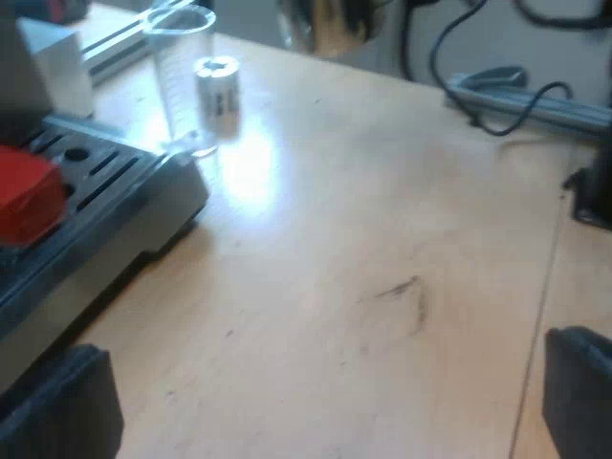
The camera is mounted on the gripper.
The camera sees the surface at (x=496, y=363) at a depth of 360 millimetres.
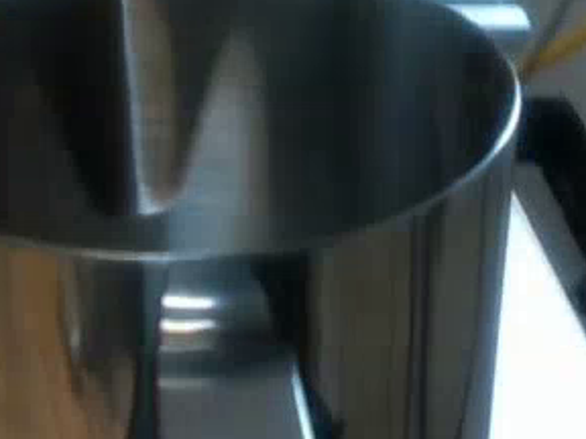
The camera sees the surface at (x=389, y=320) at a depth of 129 millimetres.
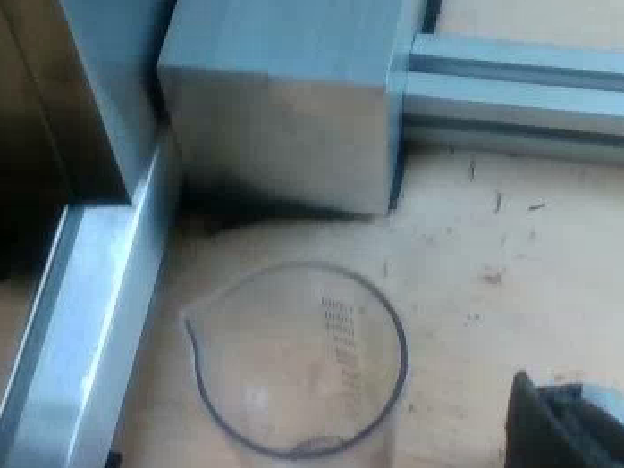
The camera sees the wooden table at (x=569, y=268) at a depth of 403 millimetres.
